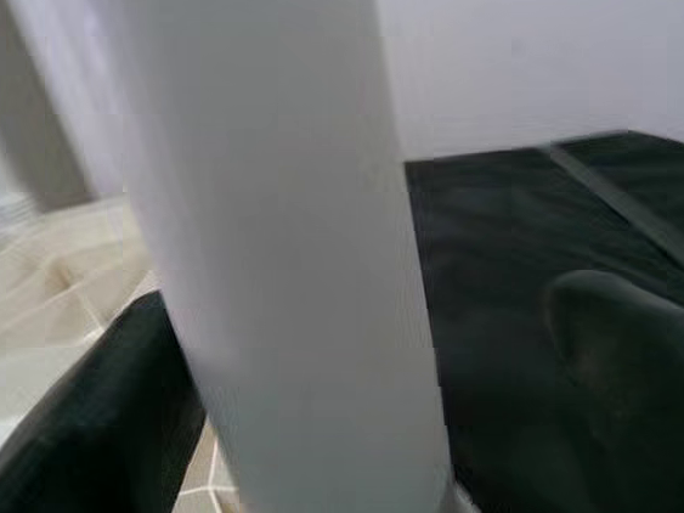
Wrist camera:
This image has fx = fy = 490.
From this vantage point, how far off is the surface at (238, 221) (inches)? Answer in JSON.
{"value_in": 2.4}
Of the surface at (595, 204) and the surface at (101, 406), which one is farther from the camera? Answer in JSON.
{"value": "surface at (595, 204)"}
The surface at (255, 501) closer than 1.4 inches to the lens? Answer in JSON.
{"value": false}
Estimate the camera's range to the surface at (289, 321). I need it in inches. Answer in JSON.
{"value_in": 2.5}
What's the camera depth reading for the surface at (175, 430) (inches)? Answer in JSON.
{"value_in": 2.8}
